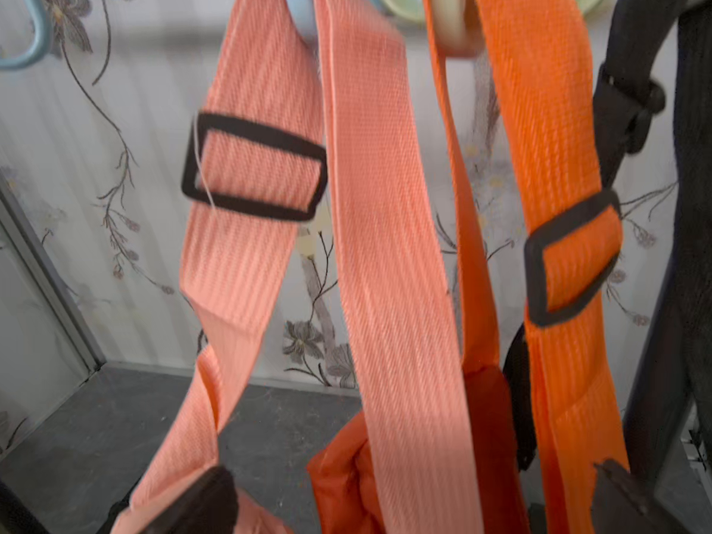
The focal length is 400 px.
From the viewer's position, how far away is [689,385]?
134 mm

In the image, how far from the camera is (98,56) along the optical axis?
2.077 ft

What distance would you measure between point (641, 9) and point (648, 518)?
11.5 cm

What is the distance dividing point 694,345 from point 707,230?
3.9 cm

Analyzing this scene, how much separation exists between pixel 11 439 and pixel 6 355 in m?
0.15

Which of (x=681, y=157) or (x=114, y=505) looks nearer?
(x=681, y=157)

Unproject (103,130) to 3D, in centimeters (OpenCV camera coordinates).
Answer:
(-39.3, -20.2, 69.3)

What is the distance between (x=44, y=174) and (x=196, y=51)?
0.40 meters

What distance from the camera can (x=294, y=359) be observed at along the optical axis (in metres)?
0.81

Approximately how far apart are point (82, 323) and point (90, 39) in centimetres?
56.7

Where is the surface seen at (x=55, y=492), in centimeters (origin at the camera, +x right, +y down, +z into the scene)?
(-47.3, 33.6, 71.4)

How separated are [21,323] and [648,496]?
41.63 inches

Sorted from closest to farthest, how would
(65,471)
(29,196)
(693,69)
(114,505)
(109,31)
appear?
(693,69) → (109,31) → (114,505) → (65,471) → (29,196)

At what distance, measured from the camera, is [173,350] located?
91.0cm

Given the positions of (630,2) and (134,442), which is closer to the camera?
(630,2)

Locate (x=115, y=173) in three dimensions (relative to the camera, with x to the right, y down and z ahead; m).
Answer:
(-0.394, -0.147, 0.728)

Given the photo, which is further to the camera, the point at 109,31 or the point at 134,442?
the point at 134,442

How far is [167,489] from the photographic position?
0.20 meters

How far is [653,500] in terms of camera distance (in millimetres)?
73

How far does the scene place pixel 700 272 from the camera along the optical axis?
0.373 ft

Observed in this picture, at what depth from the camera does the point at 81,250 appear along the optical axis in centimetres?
84.3

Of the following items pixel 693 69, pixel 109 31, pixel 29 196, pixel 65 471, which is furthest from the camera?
pixel 29 196

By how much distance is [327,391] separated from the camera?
79.7cm
